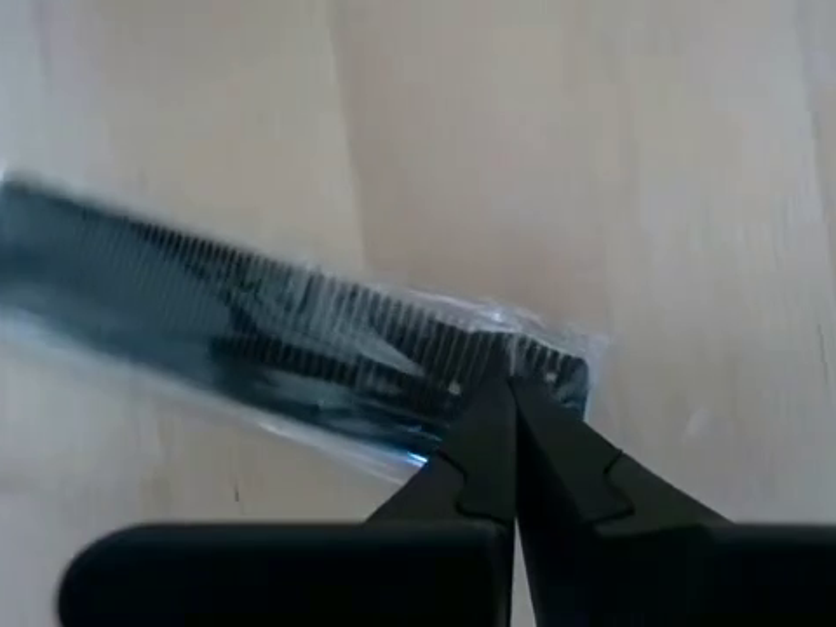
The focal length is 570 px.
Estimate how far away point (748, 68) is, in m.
0.10
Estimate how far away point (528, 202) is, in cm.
10.6
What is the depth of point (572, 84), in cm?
10.5
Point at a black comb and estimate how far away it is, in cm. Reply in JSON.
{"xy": [337, 354], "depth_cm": 10.6}
